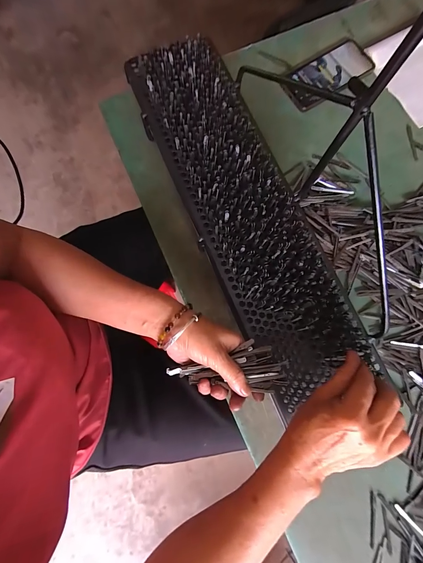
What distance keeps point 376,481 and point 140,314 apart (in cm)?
40.0

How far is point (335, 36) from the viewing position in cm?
51.8

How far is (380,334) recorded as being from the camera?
335mm

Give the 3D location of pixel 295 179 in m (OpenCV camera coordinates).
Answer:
(0.141, -0.173, 0.464)

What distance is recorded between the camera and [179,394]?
17.74 inches

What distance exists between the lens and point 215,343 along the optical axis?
30.1cm

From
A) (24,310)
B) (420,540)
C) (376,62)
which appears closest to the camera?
(24,310)

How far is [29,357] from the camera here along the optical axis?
238mm

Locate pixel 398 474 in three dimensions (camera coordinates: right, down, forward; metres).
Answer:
(0.261, 0.270, 0.384)

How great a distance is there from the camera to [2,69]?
1.240 metres

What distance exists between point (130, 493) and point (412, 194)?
1.157 meters

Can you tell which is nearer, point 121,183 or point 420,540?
point 420,540

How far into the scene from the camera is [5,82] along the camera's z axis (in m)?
1.250

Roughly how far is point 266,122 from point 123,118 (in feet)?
0.845

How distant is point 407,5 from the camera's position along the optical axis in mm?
519

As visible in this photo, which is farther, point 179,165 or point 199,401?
point 199,401

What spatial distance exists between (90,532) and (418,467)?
102.4cm

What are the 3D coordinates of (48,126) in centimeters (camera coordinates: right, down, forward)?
(-71.8, -68.3, 121.3)

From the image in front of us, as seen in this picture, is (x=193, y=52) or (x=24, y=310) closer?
(x=24, y=310)

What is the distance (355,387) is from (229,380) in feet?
0.403

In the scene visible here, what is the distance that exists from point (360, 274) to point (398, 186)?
17.3 cm

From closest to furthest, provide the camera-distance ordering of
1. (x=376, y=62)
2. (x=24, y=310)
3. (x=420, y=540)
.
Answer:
(x=24, y=310), (x=420, y=540), (x=376, y=62)

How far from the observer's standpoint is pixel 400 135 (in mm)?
478
